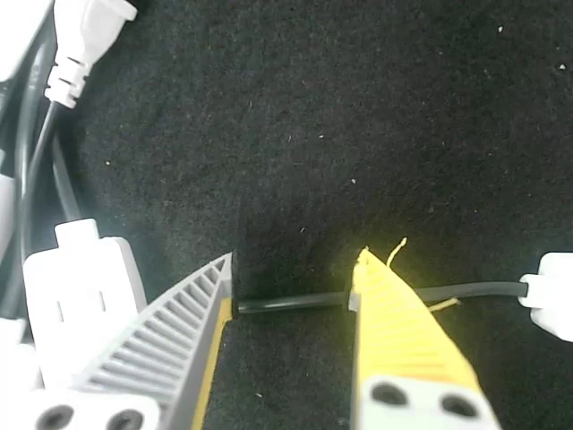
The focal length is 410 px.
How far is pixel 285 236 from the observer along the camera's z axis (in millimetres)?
140

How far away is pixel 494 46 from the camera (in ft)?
0.474

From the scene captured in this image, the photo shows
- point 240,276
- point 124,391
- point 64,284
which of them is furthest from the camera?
point 240,276

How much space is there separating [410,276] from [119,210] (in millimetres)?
102

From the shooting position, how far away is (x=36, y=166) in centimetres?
12.5

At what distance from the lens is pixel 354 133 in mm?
141

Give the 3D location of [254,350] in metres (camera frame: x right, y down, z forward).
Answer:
(-0.008, 0.048, 0.140)

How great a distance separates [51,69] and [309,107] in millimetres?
81

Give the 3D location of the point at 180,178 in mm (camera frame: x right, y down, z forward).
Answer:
(-33, -11, 138)

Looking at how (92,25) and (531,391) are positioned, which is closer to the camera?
(92,25)

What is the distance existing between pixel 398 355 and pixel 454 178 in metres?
0.080

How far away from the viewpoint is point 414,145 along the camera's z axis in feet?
0.468

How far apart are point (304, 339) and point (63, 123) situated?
10.8 centimetres

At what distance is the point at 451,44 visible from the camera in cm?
14.3

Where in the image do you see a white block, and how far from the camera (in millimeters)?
[80, 287], 118 millimeters

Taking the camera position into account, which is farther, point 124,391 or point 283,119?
point 283,119

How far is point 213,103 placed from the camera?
13.8 centimetres

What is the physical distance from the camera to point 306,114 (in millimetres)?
140

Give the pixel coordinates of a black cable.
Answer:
(286, 304)
